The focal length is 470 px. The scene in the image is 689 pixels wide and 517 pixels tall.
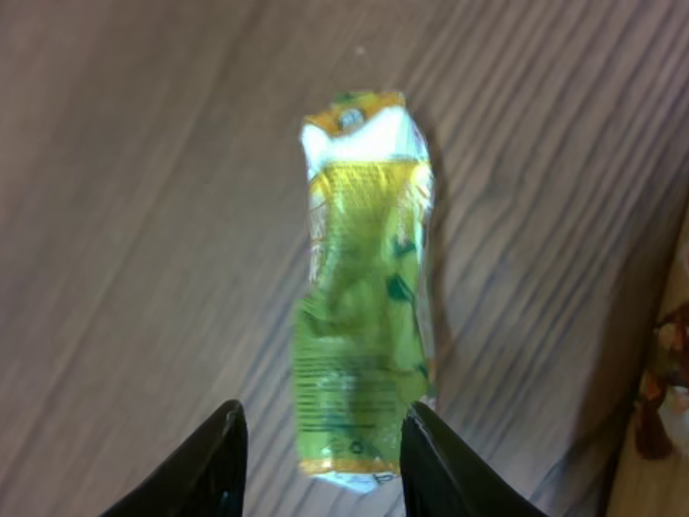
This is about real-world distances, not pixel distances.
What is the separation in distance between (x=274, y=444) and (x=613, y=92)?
0.671ft

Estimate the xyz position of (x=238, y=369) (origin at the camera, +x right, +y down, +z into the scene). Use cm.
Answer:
(-5.0, 5.2, 21.7)

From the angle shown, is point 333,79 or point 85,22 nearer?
point 333,79

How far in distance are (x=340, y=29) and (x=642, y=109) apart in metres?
0.131

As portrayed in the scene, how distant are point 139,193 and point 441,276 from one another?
0.158m

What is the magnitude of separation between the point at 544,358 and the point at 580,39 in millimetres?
129

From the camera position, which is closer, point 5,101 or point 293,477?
point 293,477

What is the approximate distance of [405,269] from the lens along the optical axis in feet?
0.559

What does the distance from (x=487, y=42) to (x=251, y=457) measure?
21.2 centimetres

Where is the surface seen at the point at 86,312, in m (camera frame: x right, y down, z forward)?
(-0.137, 0.028, 0.240)

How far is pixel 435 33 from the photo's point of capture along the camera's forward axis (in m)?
0.207

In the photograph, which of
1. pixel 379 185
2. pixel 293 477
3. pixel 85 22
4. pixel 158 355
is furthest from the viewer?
pixel 85 22

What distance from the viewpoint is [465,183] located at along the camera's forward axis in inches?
7.81

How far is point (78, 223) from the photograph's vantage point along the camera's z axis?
24.5 cm

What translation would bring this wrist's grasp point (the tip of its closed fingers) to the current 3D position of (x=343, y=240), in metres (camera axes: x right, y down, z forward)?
(0.004, -0.041, 0.076)

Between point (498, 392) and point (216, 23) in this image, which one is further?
point (216, 23)

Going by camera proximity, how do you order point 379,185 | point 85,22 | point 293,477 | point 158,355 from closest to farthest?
point 379,185 < point 293,477 < point 158,355 < point 85,22

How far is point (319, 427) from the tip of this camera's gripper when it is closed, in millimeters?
60

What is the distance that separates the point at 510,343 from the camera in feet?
0.620

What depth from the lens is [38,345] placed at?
245mm

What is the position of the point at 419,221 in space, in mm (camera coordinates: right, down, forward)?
(28, -14, 177)

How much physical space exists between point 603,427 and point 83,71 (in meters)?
0.304

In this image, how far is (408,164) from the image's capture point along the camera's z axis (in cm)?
17.5

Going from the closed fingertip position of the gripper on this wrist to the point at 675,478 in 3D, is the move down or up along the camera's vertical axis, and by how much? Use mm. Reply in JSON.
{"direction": "down", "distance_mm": 33}

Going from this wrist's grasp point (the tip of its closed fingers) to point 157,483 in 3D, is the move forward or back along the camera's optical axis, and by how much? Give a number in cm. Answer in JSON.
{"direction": "back", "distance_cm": 3.4}

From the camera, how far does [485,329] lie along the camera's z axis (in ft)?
0.630

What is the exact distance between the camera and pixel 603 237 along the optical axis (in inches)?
7.24
